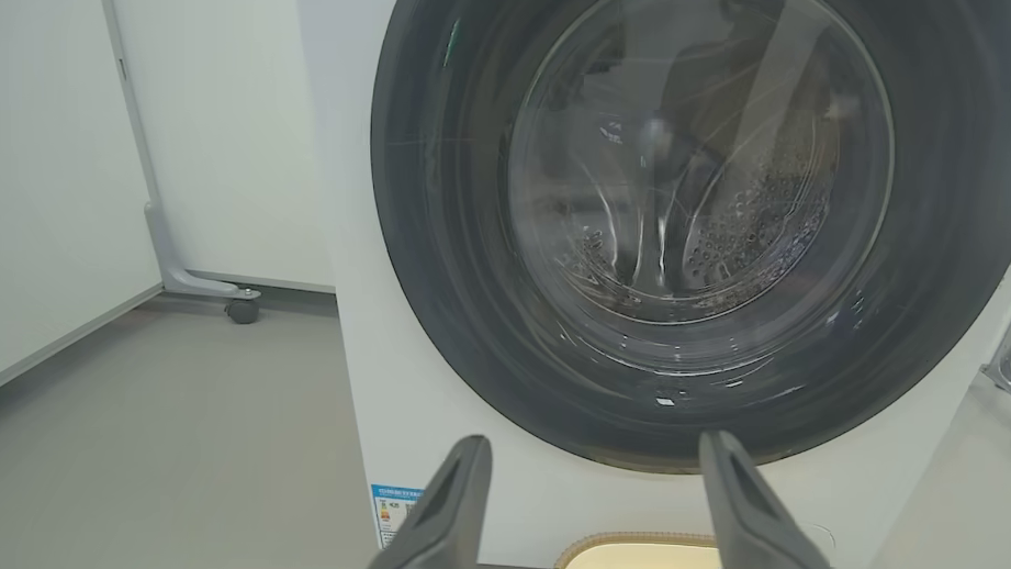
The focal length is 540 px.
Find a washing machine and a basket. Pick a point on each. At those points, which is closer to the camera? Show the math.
Washing machine: at (678, 170), depth ~ 44.2 cm
Basket: at (610, 564), depth ~ 53.1 cm
Compare the depths: 44.2 < 53.1
Closer to the camera: washing machine
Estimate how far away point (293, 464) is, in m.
0.75
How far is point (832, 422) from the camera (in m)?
0.45
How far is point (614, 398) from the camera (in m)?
0.47
